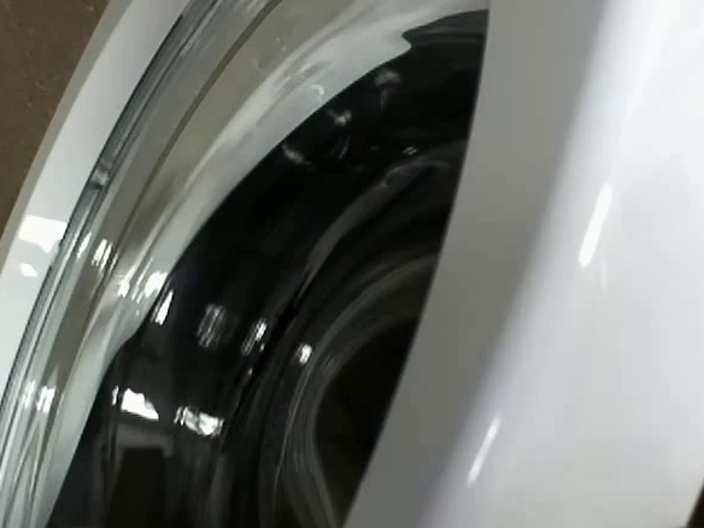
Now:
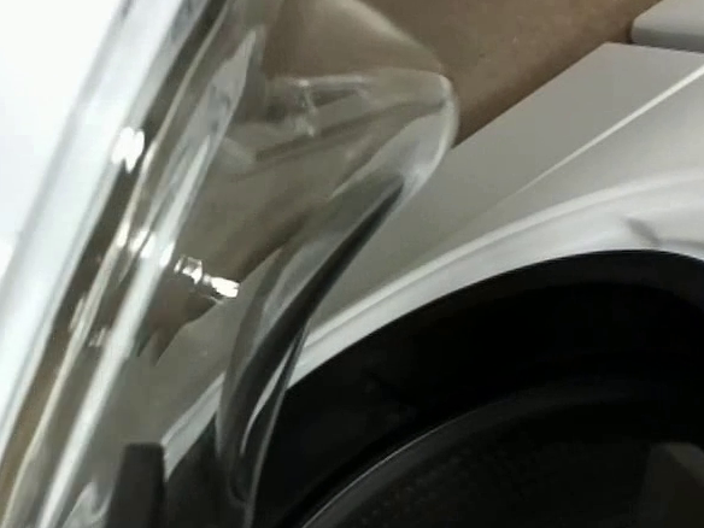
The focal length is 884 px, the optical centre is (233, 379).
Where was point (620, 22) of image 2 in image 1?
out of view
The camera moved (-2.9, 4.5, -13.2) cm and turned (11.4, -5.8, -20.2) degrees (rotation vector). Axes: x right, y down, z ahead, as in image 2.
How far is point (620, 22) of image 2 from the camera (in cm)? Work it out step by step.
In image 1: out of view, so can't triangulate
Depth by eye ≈ 93.3 cm
